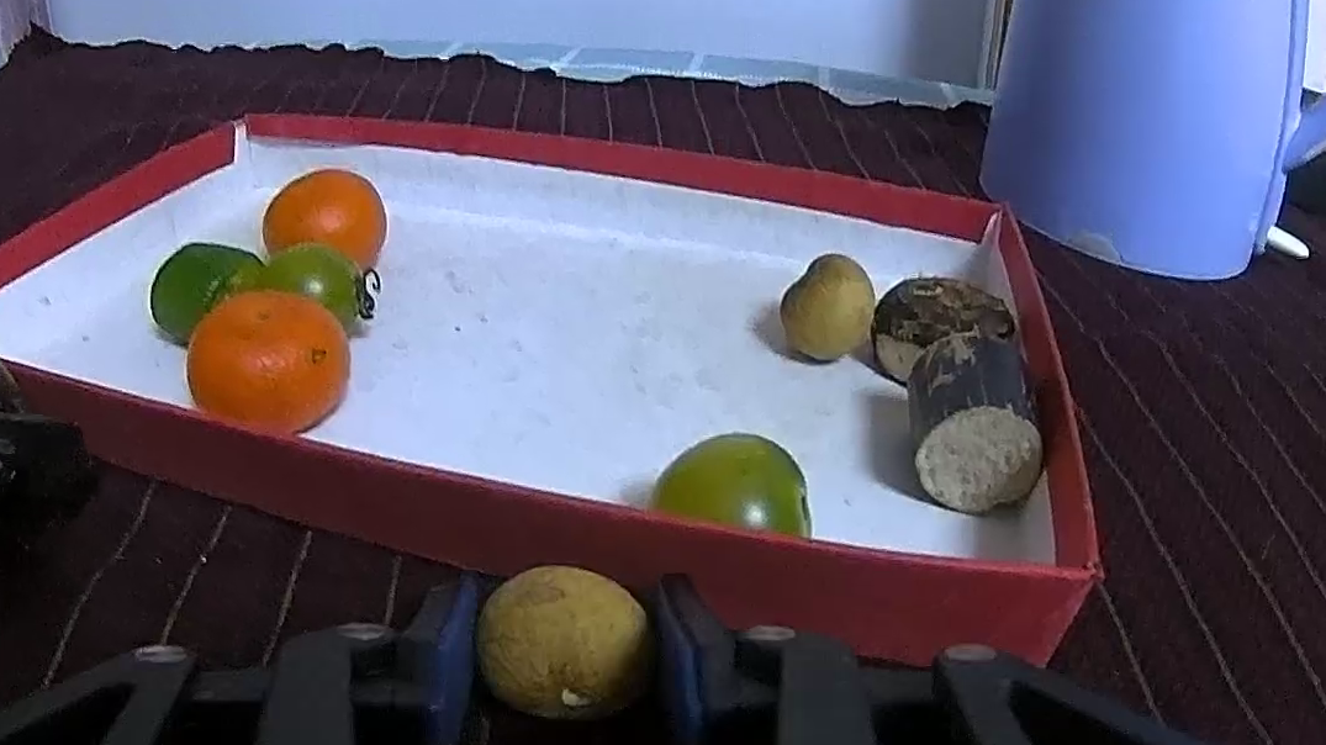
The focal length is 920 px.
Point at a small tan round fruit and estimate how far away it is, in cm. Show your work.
Pixel: (565, 644)
Endpoints: (564, 566), (564, 717)
Apparent span = 717 - 566 = 151 px
Physical span ≈ 2.3 cm
Distance = focal length × physical span / apparent span = 920 × 2.3 / 151 = 14.0 cm
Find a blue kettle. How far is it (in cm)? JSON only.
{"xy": [1147, 132], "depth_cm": 32.8}
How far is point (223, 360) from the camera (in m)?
0.227
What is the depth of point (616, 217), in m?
0.348
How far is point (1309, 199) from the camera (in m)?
0.413
